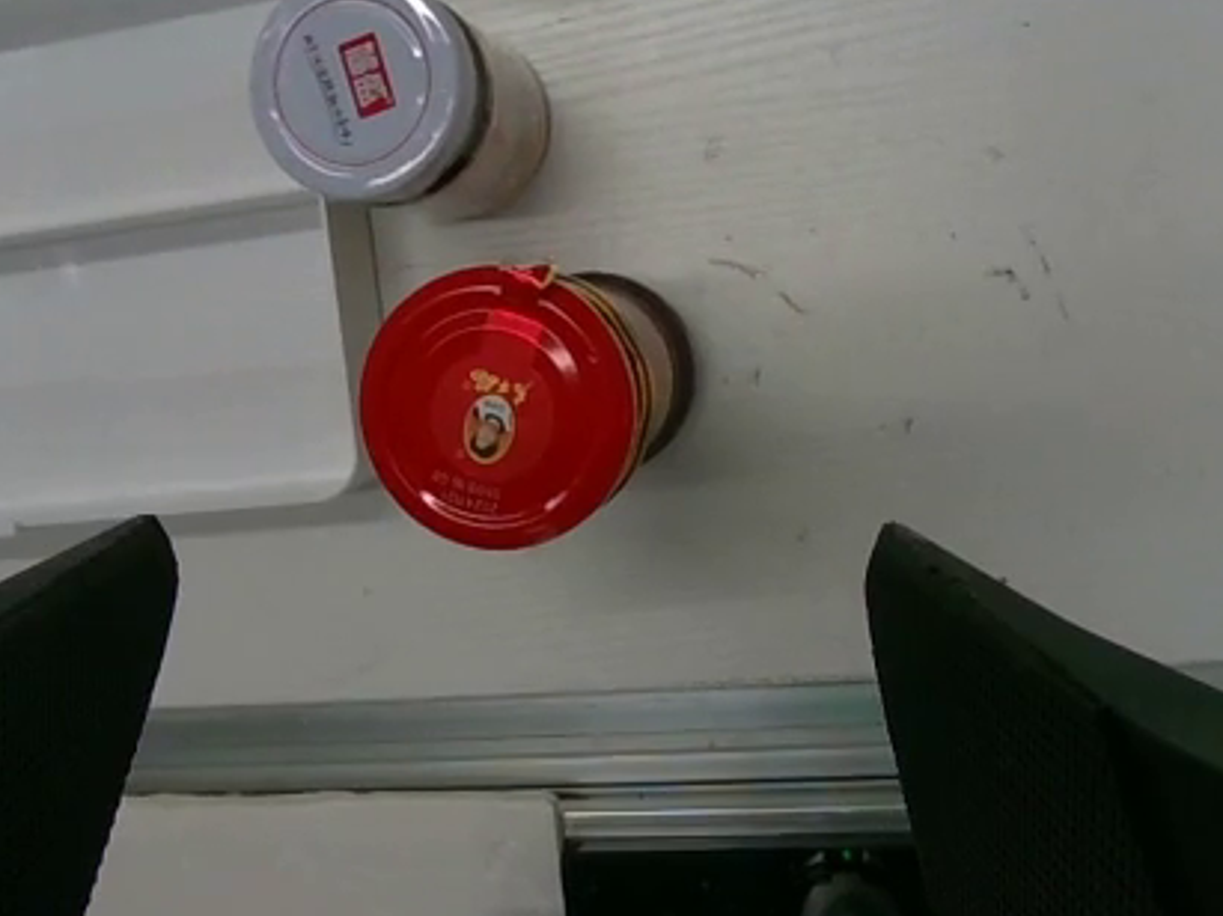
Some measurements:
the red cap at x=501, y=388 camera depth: 264 mm
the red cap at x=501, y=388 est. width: 65 mm
